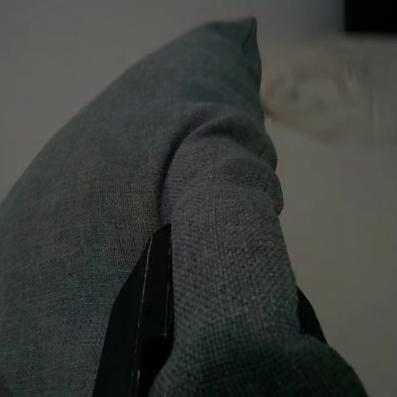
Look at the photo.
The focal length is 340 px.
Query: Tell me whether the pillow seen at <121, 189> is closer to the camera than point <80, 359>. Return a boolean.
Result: False
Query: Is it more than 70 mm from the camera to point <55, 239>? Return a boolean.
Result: True
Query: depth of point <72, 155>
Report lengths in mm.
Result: 147 mm
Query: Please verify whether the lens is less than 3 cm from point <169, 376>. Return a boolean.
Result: False
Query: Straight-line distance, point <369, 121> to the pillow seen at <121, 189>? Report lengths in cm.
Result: 47 cm
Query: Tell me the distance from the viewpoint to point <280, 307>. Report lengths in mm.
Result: 62 mm
